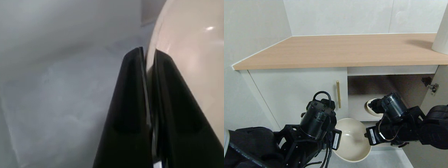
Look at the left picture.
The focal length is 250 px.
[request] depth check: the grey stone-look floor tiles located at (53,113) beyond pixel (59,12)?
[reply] Yep.
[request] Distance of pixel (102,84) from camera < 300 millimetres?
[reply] Nope.
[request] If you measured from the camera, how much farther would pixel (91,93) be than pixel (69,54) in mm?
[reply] Roughly 112 millimetres.
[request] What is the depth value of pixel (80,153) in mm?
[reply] Roughly 711 millimetres.
